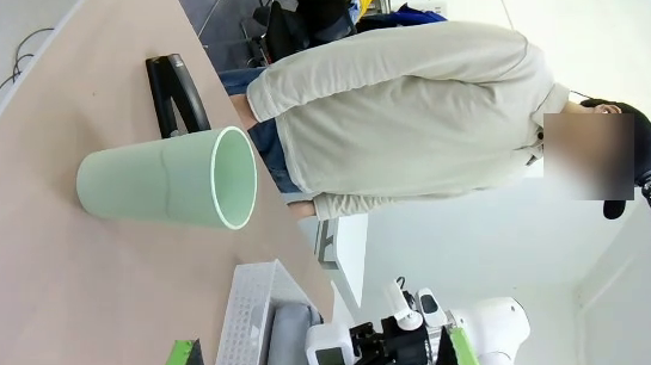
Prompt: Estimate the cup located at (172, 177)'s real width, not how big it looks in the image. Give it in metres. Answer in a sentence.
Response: A gripper closing on the cup located at (172, 177) needs an opening of about 0.072 metres.

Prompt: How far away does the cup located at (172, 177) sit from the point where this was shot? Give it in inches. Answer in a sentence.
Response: The camera is separated from the cup located at (172, 177) by 13.1 inches.

